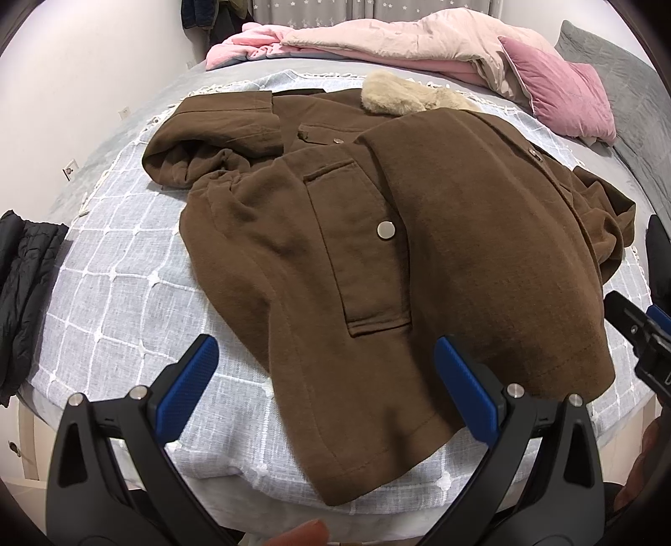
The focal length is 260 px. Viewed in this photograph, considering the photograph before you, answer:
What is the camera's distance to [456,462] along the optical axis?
0.396 ft

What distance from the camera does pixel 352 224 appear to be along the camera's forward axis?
0.177 meters

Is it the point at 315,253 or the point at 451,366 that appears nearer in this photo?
the point at 451,366

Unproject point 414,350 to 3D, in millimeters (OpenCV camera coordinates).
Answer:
(57, 54, 154)

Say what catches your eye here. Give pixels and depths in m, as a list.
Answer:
- metal snap (386, 230): 0.173 m
- grey-white checked blanket (125, 261): 0.215 m

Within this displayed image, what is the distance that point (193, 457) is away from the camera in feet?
0.405

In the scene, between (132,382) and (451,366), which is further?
(132,382)

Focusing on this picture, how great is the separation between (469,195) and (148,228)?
0.996ft

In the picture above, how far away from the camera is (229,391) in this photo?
15.5 cm

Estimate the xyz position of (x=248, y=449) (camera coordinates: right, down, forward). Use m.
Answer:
(-0.052, 0.119, 0.133)

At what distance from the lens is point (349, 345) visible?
15.5 centimetres

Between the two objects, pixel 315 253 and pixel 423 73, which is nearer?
pixel 315 253

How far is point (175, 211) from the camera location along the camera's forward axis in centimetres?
24.7

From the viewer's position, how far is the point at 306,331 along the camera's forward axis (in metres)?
0.152

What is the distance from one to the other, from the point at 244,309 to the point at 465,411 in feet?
0.435

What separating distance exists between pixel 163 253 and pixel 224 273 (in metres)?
0.114

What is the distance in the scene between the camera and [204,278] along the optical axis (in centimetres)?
16.0

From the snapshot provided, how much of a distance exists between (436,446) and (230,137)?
33.6 centimetres
